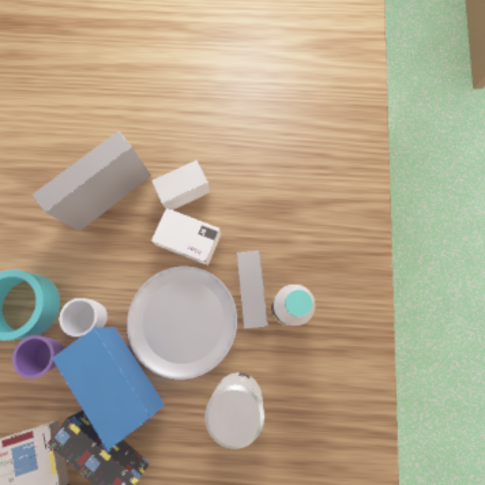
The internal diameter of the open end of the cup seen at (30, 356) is 0.047 m.
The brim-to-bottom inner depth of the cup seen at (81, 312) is 0.045 m.
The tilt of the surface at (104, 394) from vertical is 90°.
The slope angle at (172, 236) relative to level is 0°.
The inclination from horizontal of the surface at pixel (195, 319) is 0°.
